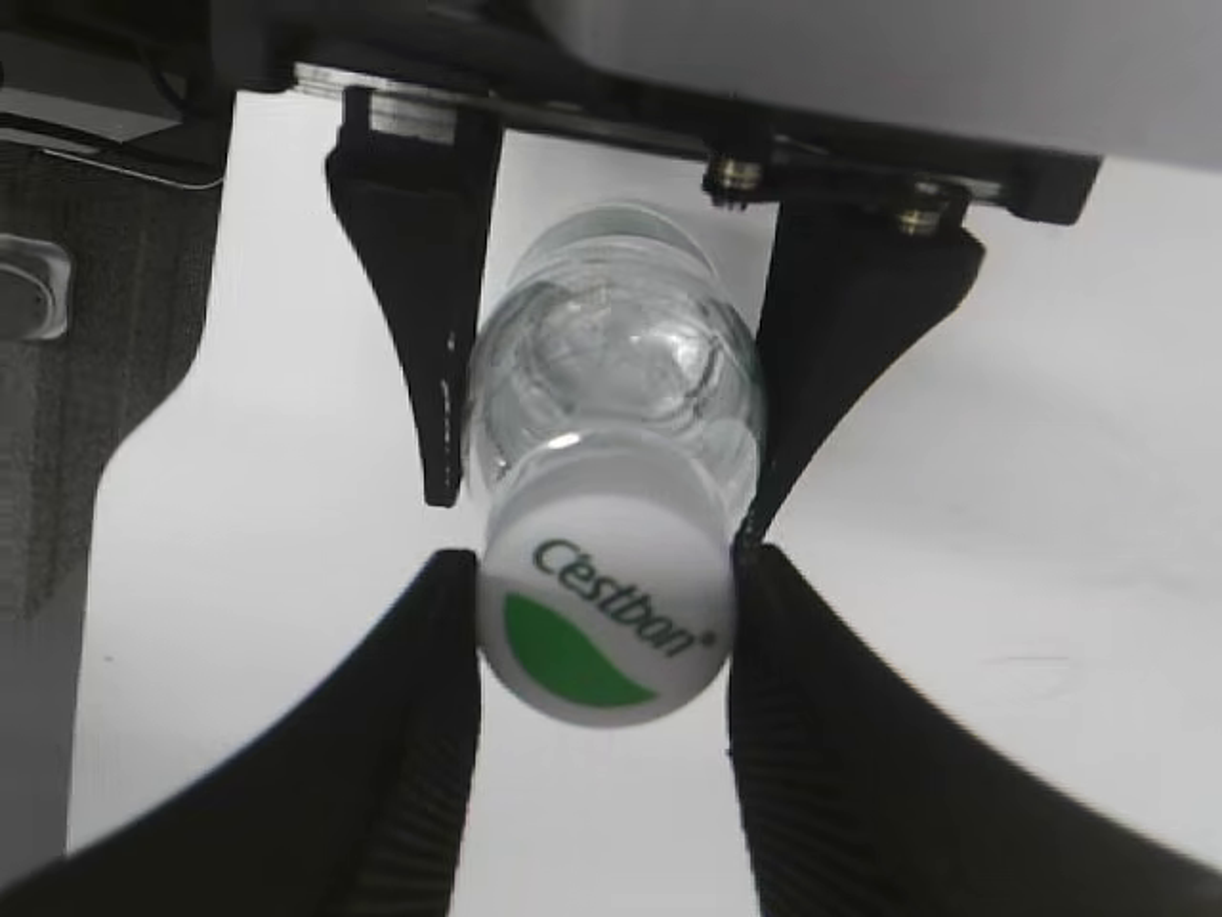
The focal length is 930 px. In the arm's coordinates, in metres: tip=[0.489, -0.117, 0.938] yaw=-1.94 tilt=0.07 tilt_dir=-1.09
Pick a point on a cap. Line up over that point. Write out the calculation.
Cap: pixel (606, 627)
Spot straight below the gripper: (606, 620)
Gap right in the picture: about -0.001 m
Gap up in the picture: about 0.009 m
Picture right, in the arm's axes = (cos(yaw), sin(yaw)) = (cos(-1.94), sin(-1.94)) = (-0.361, -0.933)
Picture up, in the arm's axes = (-sin(yaw), cos(yaw)) = (0.933, -0.361)
Move = gap right * picture right + gap up * picture up = -0.001 * (-0.361, -0.933) + 0.009 * (0.933, -0.361) = (0.009, -0.002) m
Target = tip + move = (0.489, -0.117) + (0.009, -0.002) = (0.498, -0.119) m
Distance to move = sqrt(0.009^2 + (-0.002)^2) = 0.009 m
Lined up already (within 0.02 m)? 0.009 < 0.02, so yes
